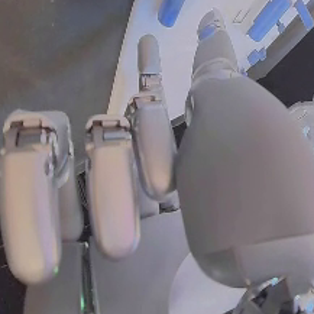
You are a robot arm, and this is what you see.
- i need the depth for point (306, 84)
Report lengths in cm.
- 65.4 centimetres
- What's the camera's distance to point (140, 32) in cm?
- 14.2 centimetres
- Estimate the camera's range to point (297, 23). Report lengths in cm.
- 36.4 centimetres
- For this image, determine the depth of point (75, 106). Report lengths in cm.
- 19.6 centimetres
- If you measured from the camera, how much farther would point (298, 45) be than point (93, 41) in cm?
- 48.3 centimetres
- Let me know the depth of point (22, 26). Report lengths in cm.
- 9.1 centimetres
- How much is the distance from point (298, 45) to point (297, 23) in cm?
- 35.6 centimetres
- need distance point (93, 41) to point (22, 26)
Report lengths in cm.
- 5.5 centimetres
